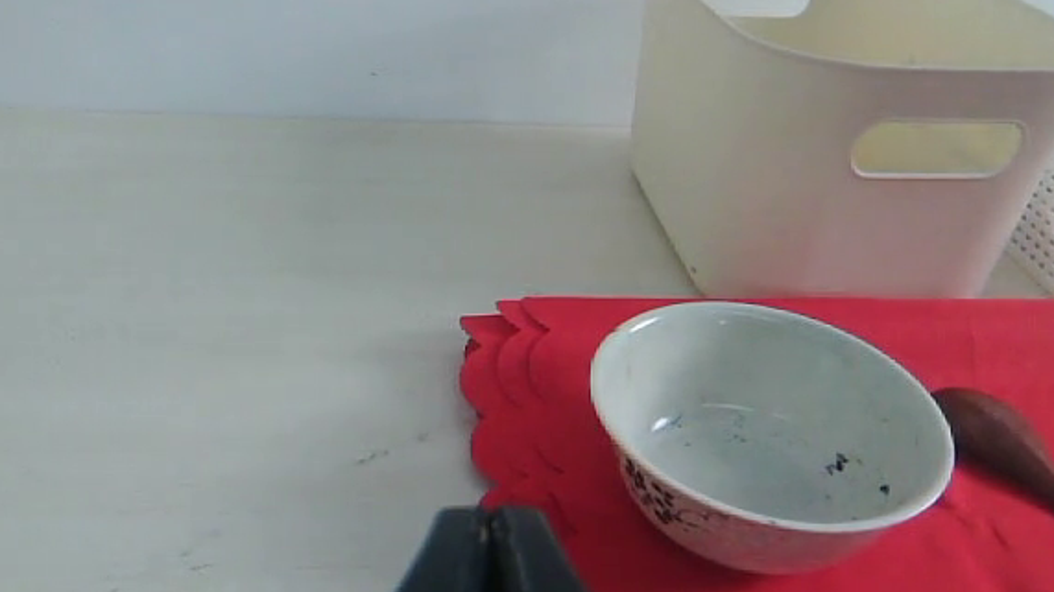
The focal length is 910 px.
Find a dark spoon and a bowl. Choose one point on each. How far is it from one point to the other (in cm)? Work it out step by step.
Dark spoon: at (994, 436), depth: about 35.9 cm
Bowl: at (776, 441), depth: about 35.4 cm
Difference in the image plane: about 8.6 cm
Depth difference = 35.9 - 35.4 = 0.5 cm
Total distance = sqrt(difference in the image plane^2 + depth difference^2) = sqrt(8.6^2 + 0.5^2) = 8.6 cm
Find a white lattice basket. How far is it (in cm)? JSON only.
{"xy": [1047, 242], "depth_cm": 50.7}
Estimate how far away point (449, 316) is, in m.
0.451
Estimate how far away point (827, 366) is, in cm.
34.5
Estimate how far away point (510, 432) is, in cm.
37.2
